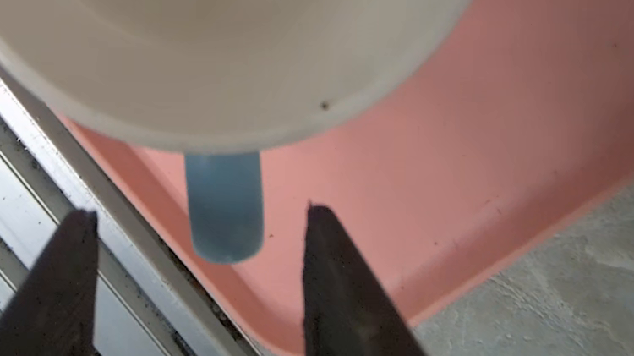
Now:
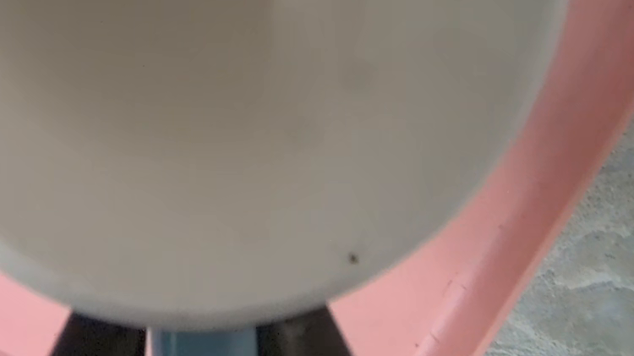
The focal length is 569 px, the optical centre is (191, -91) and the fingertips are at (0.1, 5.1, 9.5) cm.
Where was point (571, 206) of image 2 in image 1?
[621, 186]
